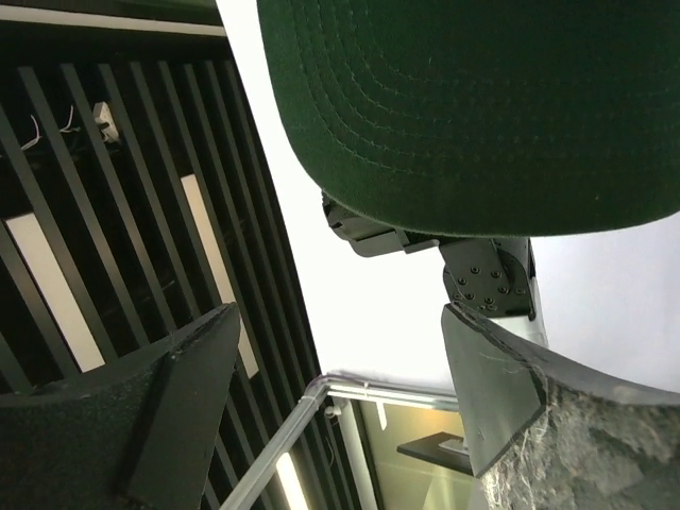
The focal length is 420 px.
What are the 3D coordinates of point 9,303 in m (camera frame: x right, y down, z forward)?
(-1.426, 0.185, 1.751)

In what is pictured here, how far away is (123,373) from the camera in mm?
87

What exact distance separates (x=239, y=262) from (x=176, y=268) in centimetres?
36.8

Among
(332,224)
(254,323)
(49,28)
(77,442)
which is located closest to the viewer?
(77,442)

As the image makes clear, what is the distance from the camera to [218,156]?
240.7cm

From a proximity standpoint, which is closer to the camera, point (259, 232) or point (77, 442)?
point (77, 442)

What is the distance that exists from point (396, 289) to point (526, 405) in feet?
2.38

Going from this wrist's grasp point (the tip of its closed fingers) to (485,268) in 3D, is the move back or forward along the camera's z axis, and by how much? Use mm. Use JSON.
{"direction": "forward", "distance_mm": 137}

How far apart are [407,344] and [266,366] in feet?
7.14

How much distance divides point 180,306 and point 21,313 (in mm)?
872

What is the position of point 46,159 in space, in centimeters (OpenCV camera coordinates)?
(-145.7, -49.0, 201.2)

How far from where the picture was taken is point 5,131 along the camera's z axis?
179.8cm

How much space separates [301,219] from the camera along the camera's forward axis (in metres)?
0.84

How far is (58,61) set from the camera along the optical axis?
1.99m

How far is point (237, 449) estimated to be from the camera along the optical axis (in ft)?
8.83

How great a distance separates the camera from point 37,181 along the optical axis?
199.1 cm

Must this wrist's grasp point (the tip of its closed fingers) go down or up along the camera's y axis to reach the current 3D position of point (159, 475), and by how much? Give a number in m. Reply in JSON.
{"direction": "down", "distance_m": 0.026}

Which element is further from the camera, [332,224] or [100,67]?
[100,67]

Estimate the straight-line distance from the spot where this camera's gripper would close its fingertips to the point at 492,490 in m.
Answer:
0.07

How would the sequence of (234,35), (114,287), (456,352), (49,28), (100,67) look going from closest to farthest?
(456,352), (234,35), (49,28), (100,67), (114,287)

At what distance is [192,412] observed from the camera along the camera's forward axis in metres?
0.10

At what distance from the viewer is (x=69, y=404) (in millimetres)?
66

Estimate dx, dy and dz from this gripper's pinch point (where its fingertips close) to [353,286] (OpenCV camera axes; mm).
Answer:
(20, 35, 701)

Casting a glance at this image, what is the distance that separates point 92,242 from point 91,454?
256.0cm

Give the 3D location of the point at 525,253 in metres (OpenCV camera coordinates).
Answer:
(0.128, -0.005, 0.293)

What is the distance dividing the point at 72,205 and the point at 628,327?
2.43 meters

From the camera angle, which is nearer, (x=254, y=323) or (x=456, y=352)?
(x=456, y=352)
